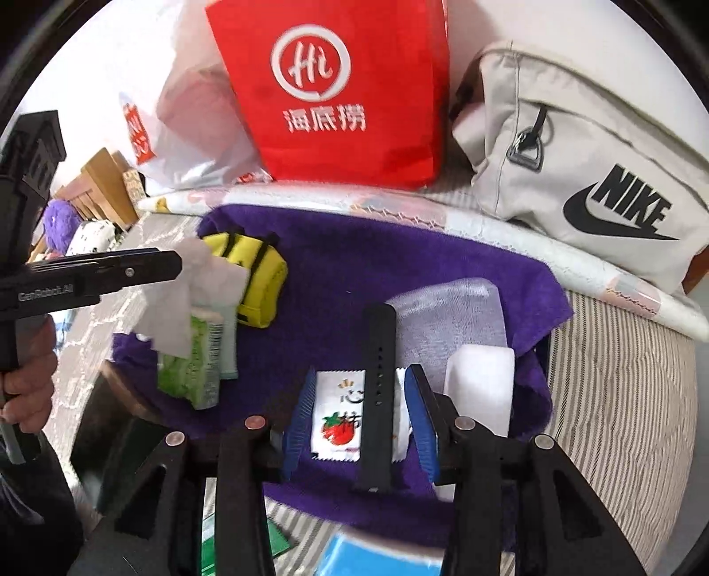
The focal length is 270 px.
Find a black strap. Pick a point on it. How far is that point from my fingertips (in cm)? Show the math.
Where the fingertips would meet: at (362, 376), depth ≈ 12.9 cm
Black strap: at (377, 390), depth ≈ 17.2 cm
Ahead = object depth - fingertip depth = 17.2 - 12.9 = 4.3 cm
Right of the fingertips ≈ 1.0 cm
Down from the fingertips ≈ 2.2 cm
Straight-line distance = √(ahead² + right² + down²) = √(4.3² + 1.0² + 2.2²) = 4.9 cm
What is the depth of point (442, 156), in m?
0.256
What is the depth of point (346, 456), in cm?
15.4
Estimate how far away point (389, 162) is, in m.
0.259
